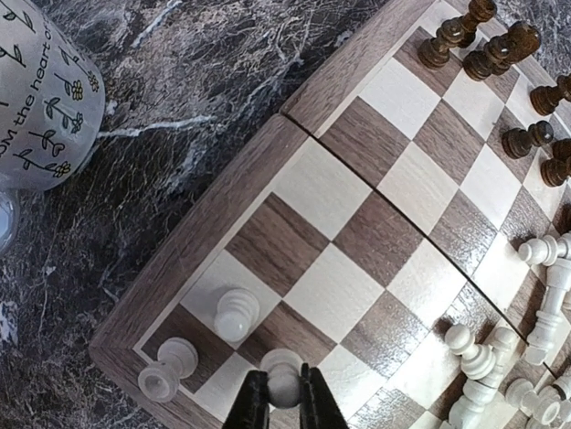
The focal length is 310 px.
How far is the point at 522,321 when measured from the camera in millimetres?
123

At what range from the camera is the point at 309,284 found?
0.401 ft

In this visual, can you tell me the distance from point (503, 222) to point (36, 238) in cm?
25.3

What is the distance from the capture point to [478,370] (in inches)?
4.23

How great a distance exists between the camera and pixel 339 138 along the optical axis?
0.126m

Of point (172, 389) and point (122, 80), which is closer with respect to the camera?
point (172, 389)

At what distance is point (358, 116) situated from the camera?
12.7 centimetres

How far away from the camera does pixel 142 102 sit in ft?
0.496

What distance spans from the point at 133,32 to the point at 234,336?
17.8cm

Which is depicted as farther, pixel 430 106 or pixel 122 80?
pixel 122 80

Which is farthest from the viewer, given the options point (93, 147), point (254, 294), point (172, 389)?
point (93, 147)

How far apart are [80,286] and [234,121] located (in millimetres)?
122

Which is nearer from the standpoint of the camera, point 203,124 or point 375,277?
point 375,277

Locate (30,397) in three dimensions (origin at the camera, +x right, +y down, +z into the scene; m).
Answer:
(-0.171, 0.124, 0.136)

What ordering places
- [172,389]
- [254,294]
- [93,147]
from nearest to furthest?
[172,389], [254,294], [93,147]

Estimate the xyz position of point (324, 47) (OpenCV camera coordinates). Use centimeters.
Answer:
(2.2, -9.2, 15.6)

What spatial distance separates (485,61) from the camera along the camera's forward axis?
4.66 inches

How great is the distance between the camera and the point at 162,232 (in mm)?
147

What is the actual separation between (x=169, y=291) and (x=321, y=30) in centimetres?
15.6

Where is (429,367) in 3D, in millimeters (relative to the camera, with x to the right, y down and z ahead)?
(66, 69, 121)

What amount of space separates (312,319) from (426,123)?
0.324 feet

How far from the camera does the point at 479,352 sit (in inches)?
4.33

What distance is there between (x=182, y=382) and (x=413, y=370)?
0.336 feet
